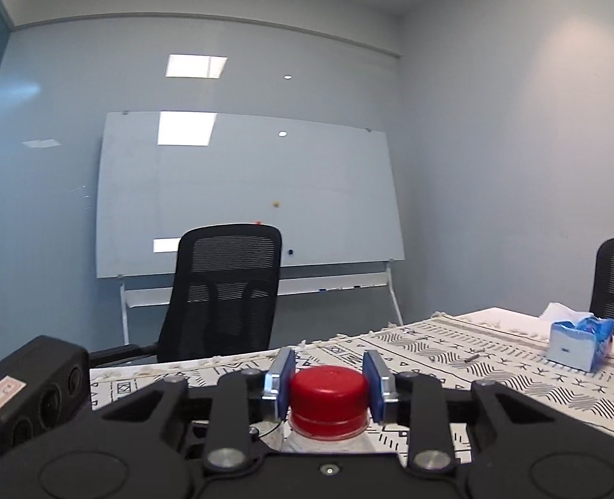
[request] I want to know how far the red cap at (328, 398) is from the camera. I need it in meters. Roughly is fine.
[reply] 0.1
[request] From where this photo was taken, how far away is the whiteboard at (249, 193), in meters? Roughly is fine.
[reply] 1.8
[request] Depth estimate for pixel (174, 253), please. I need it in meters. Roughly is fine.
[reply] 1.6
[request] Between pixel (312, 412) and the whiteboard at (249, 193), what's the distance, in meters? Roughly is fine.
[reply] 1.7
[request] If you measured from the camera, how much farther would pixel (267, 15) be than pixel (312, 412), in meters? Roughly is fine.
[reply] 1.8
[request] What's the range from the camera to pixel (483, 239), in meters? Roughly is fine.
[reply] 1.7
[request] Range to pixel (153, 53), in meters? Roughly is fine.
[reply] 1.7
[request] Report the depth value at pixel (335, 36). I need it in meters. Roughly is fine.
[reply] 2.1
